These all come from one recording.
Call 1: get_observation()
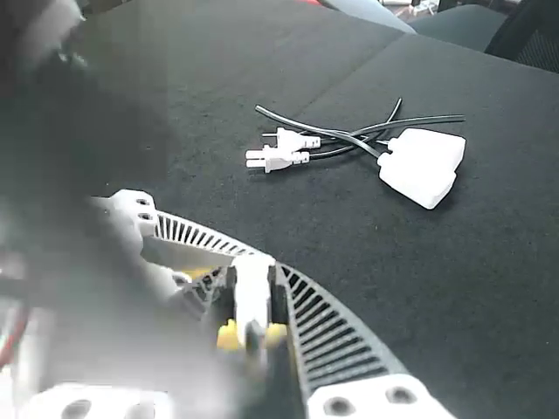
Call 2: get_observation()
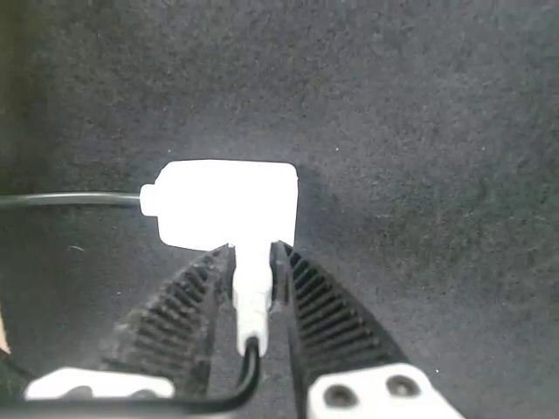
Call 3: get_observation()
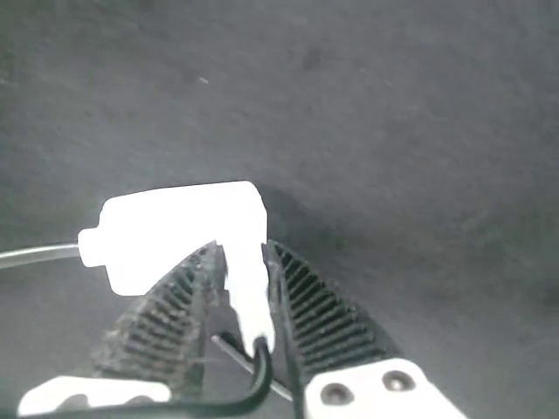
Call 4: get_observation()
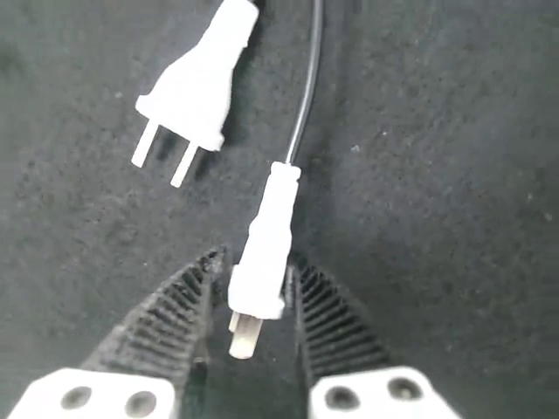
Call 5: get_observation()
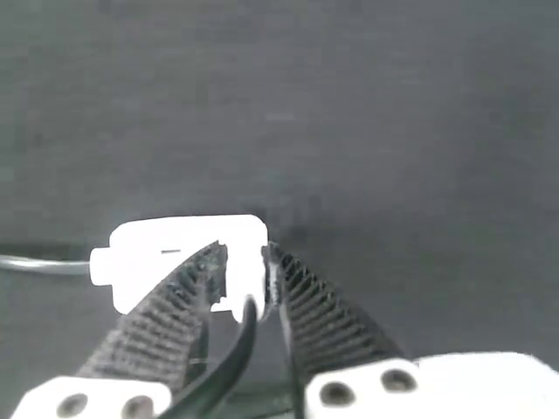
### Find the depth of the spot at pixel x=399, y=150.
15.5 cm, roughly.

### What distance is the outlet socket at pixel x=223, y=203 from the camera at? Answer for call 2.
Somewhere near 13.9 cm.

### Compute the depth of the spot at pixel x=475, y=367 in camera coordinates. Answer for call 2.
It's roughly 18.8 cm from the lens.

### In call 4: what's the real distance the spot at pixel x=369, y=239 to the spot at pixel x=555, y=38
Looks like 7.2 cm.

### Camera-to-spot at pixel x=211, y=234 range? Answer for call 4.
I'd estimate 12.6 cm.

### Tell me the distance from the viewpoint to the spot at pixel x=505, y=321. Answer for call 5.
It's roughly 17.5 cm from the lens.

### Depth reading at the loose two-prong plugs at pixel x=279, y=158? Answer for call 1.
Maybe 31.0 cm.

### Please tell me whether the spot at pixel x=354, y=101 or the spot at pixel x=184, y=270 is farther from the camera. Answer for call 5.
I'd go with the spot at pixel x=354, y=101.

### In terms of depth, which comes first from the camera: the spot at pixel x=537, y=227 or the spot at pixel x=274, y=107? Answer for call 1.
The spot at pixel x=537, y=227, I think.

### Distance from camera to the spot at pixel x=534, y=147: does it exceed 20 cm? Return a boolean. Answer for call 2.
false

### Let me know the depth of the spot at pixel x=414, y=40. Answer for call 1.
It's roughly 39.1 cm from the lens.

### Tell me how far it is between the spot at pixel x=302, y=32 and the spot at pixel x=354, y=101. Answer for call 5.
Best guess: 3.1 cm.

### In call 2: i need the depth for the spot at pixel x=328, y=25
About 12.1 cm from the camera.

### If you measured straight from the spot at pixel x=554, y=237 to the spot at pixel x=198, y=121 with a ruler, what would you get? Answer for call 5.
About 15.6 cm apart.

